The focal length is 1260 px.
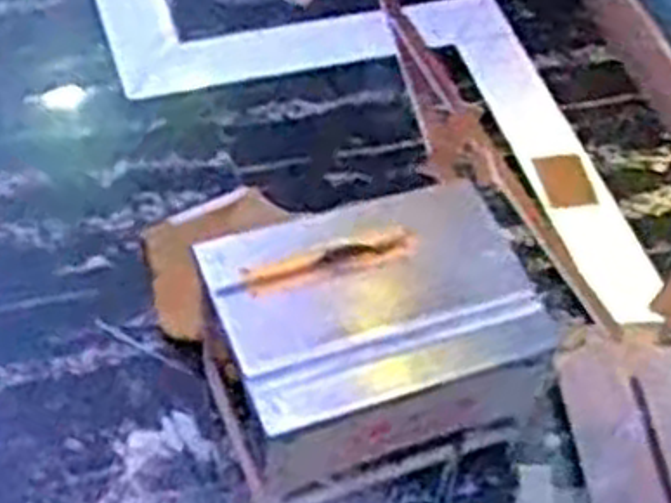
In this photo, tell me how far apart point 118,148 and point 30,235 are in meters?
0.20

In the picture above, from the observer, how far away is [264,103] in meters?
2.00

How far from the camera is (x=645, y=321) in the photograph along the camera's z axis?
1.78m

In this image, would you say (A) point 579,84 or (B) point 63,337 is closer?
(B) point 63,337

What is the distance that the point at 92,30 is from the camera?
2096 mm

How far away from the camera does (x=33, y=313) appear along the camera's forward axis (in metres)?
1.76

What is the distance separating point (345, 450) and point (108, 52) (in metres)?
0.86

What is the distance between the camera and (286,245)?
154.3 centimetres

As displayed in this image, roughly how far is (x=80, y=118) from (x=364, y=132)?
1.451 feet

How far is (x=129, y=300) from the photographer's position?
1775 millimetres

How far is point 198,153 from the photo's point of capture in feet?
6.33

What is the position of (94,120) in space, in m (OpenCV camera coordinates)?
(-0.372, -0.203, 1.984)

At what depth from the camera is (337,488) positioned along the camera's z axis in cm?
154.6

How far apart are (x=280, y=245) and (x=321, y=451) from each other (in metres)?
0.26

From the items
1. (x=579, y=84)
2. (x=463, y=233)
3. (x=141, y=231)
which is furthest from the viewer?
(x=579, y=84)

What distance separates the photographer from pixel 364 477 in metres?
1.56

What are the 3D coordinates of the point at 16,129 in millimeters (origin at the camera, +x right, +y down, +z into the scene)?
(-495, -190, 2000)

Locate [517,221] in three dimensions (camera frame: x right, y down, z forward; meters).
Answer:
(0.272, -0.045, 1.875)

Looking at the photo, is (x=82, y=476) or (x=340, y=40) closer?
(x=82, y=476)

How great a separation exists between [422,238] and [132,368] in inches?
17.37

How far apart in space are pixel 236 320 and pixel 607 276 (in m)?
0.62

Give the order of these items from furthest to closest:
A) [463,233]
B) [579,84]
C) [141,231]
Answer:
[579,84]
[141,231]
[463,233]

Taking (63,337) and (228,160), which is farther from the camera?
(228,160)
